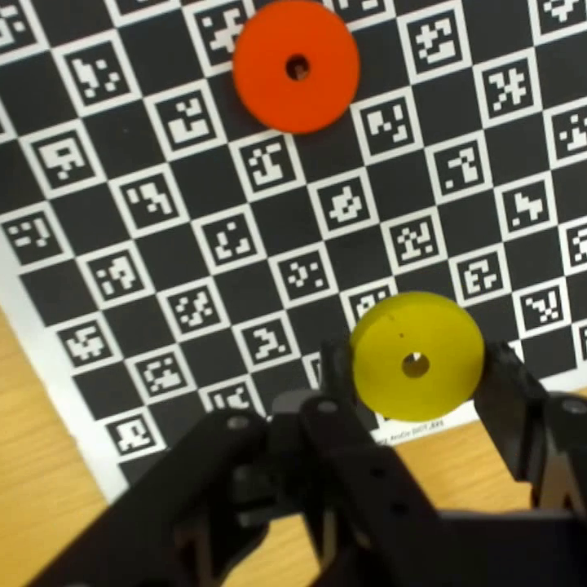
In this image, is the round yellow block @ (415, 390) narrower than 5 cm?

Yes

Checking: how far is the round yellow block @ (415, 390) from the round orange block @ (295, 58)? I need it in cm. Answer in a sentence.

The round orange block @ (295, 58) lies at a distance from the round yellow block @ (415, 390) of about 10.0 cm.

